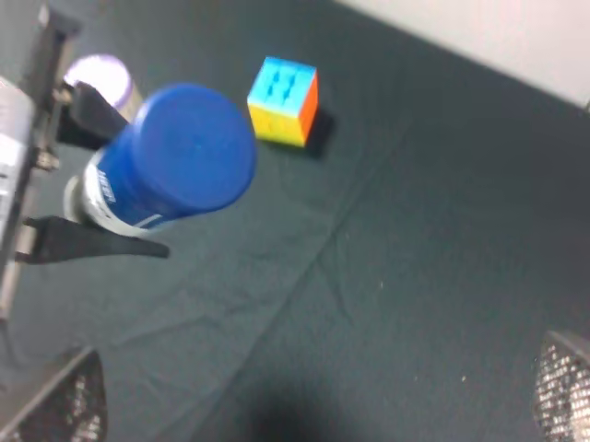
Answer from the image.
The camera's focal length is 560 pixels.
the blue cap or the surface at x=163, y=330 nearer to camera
the blue cap
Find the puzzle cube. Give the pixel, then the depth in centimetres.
x=284, y=102, 55.6 cm
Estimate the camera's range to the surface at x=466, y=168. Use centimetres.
57.7 cm
